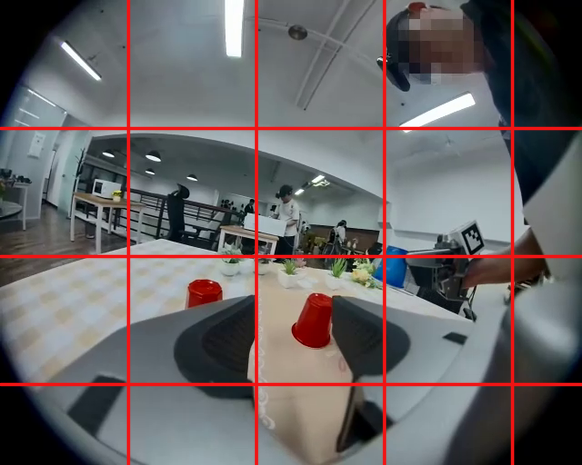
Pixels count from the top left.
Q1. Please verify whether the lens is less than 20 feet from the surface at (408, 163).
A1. yes

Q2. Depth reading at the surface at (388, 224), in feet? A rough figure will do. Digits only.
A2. 10

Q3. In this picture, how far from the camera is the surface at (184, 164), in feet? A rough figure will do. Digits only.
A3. 15

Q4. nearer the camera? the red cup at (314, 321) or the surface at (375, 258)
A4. red cup at (314, 321)

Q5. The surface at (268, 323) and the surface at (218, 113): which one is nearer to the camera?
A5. surface at (268, 323)

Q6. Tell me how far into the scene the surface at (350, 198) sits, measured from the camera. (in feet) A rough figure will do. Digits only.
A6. 16

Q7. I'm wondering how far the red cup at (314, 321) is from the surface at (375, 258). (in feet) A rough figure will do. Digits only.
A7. 12

